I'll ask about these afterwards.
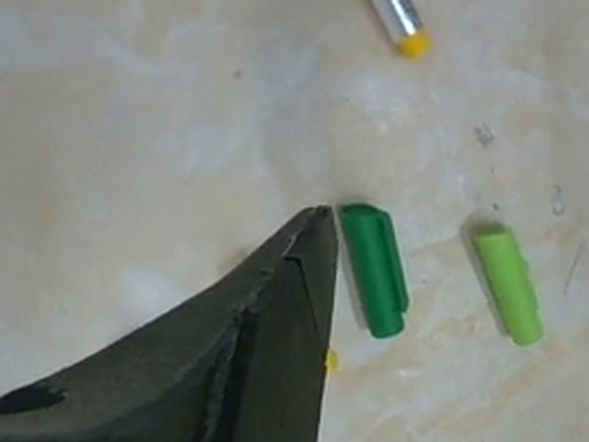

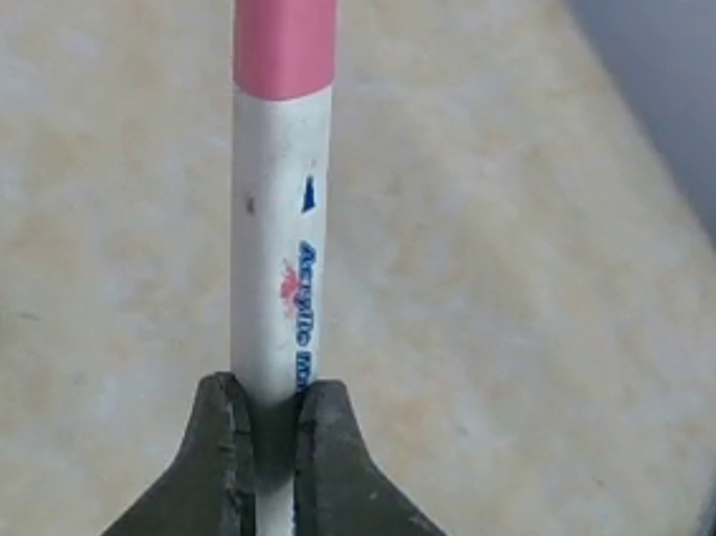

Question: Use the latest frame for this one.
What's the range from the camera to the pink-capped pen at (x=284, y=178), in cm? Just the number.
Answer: 12.2

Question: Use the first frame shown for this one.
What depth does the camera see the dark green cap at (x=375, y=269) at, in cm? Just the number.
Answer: 27.0

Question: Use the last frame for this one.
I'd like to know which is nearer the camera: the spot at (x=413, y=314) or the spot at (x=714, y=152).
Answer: spot at (x=413, y=314)

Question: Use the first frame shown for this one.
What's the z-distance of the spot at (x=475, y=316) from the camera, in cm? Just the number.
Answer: 29.5

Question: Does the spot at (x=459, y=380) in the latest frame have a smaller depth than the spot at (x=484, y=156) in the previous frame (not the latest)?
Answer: Nope

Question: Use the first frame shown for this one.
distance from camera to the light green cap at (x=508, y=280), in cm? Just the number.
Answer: 28.5

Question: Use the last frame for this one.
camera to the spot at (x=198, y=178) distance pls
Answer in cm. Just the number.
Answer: 45.8

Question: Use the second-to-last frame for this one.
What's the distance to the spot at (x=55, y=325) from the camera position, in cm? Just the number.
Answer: 25.8

